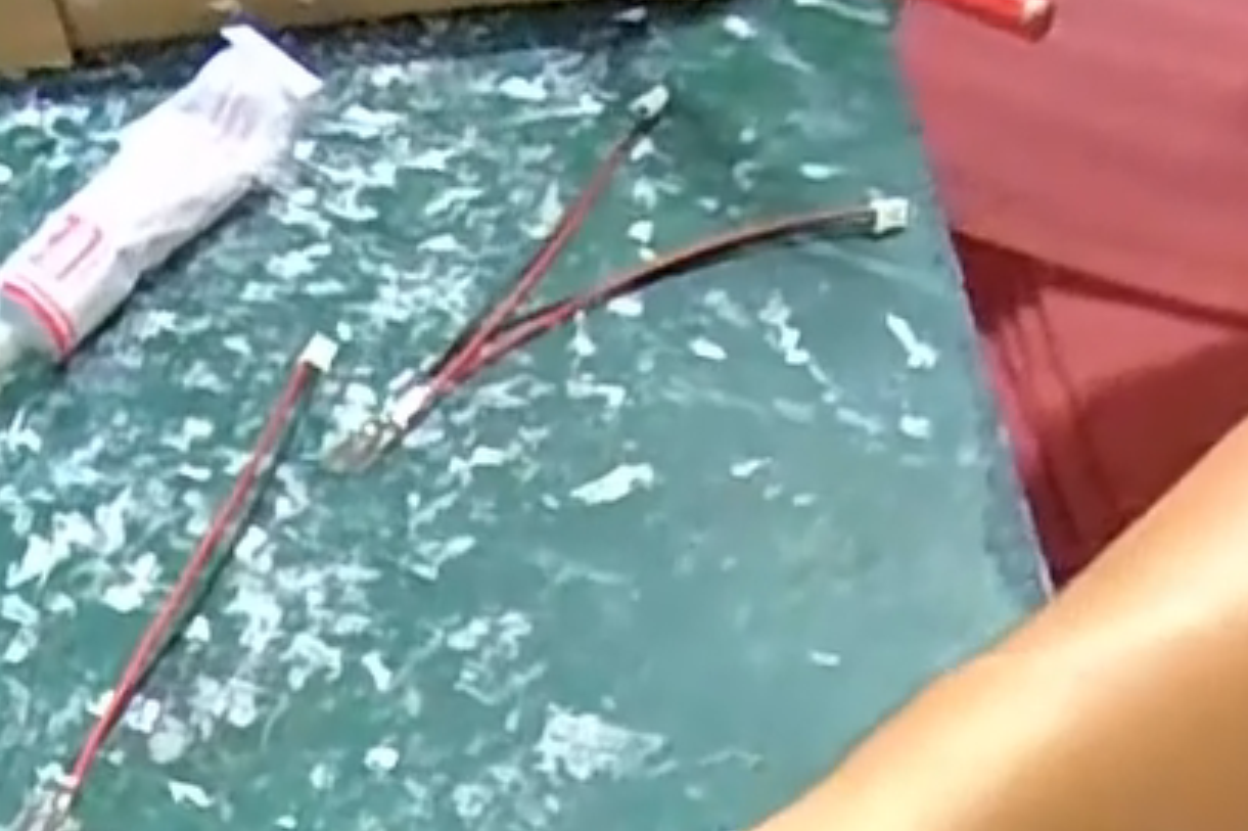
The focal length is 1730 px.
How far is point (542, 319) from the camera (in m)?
0.416
